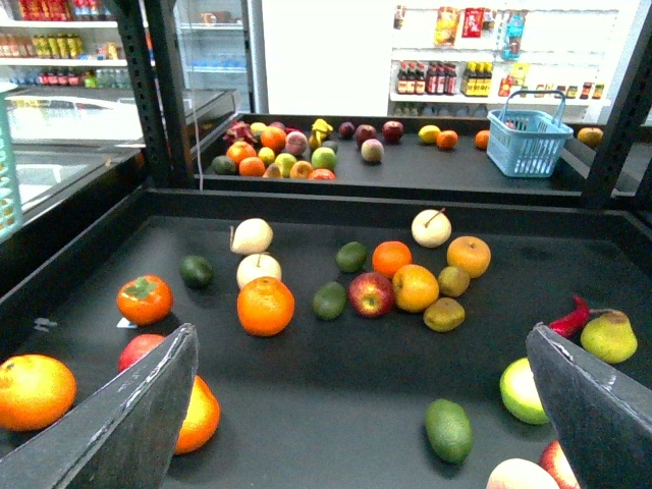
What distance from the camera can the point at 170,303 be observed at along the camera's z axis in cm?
72.6

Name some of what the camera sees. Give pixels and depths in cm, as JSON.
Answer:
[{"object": "shelf", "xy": [336, 377], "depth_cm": 62.8}]

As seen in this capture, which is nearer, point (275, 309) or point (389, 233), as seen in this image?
point (275, 309)

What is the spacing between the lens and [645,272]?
2.812 ft

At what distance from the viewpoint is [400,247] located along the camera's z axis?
837 mm

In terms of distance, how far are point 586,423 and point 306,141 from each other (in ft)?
5.487

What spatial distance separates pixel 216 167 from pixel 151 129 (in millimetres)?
381

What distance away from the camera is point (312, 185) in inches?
45.95

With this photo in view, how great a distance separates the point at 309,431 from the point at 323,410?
1.53 inches

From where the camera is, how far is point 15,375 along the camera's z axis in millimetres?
509

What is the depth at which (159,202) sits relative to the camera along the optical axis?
42.38 inches

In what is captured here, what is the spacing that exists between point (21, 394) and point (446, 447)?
1.738ft

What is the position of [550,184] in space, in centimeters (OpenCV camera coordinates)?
(76.2, -21.8, 136.8)

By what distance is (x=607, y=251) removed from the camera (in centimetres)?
93.4

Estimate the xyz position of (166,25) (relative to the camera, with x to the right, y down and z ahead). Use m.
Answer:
(-0.366, -0.513, 0.923)

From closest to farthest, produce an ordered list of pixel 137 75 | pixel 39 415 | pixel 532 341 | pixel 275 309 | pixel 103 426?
pixel 103 426, pixel 532 341, pixel 39 415, pixel 275 309, pixel 137 75

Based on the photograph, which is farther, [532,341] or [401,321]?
[401,321]

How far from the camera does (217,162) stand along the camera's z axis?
139.6cm
